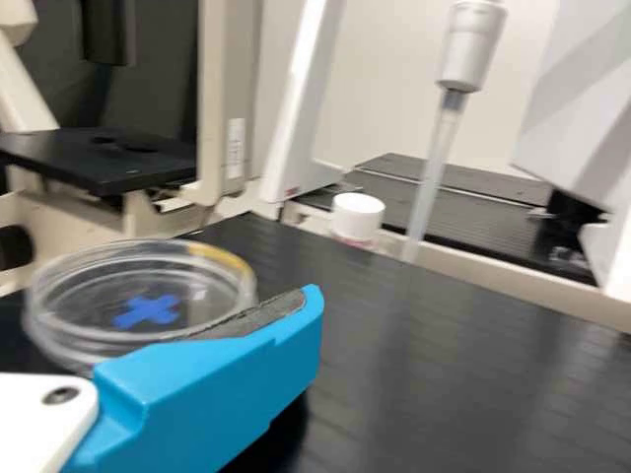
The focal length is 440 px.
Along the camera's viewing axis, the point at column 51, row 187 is 48.5 cm out.
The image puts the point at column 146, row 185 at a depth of 41.1 cm.
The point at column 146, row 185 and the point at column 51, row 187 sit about 14.9 cm from each other.
